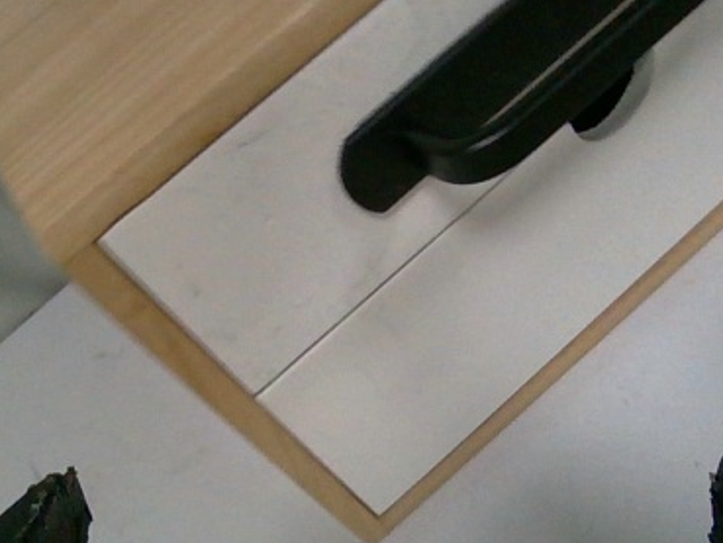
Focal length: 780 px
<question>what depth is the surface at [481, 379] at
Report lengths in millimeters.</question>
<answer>Depth: 312 mm.</answer>
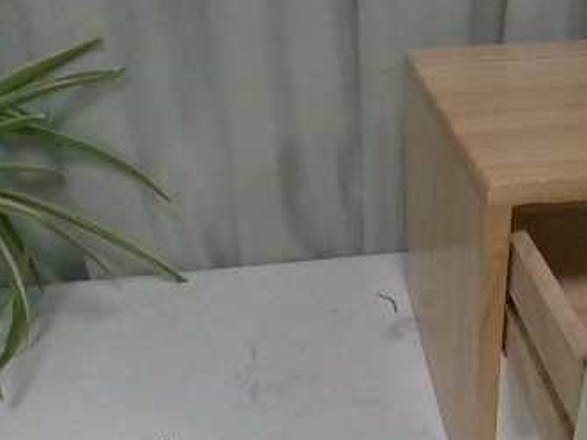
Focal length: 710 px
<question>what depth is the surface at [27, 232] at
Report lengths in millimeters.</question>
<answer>Depth: 649 mm.</answer>
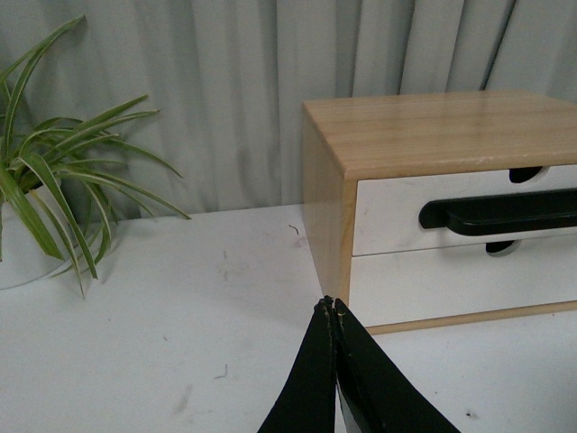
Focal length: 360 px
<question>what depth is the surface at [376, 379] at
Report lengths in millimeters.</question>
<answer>Depth: 69 mm.</answer>
